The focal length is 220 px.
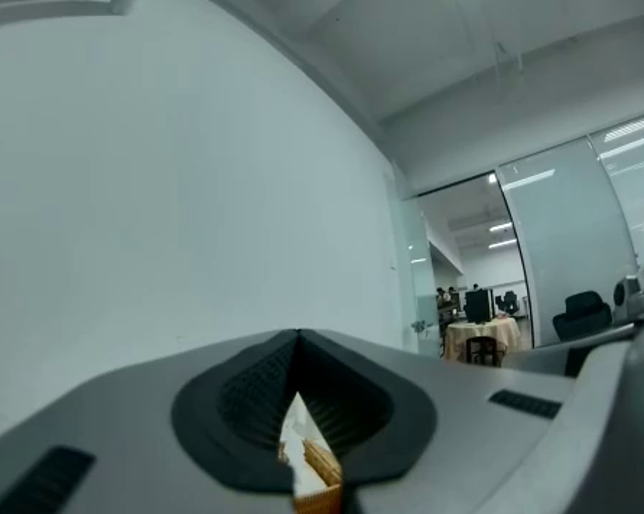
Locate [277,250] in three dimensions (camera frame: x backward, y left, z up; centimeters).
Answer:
(-67.4, 13.8, 1.9)

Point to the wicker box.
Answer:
(316, 510)

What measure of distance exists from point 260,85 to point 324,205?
1.920 ft

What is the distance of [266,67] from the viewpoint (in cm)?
75.6

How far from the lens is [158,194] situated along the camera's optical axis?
408mm

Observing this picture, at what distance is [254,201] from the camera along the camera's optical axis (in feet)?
2.067

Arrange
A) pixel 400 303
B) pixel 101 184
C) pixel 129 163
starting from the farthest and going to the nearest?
pixel 400 303, pixel 129 163, pixel 101 184

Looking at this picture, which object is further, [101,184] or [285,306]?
[285,306]

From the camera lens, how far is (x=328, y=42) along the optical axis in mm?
1320

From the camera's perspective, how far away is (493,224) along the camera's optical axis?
5.009 meters

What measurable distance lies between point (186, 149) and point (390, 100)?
234.9 centimetres

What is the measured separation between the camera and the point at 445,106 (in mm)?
1967

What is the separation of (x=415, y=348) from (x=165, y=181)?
1.710 meters

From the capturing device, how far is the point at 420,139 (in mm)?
2168

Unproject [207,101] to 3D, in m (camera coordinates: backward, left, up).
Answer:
(-0.520, 0.356, 0.486)

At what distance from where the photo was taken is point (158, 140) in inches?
15.99

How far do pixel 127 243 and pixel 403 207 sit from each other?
1.814 metres
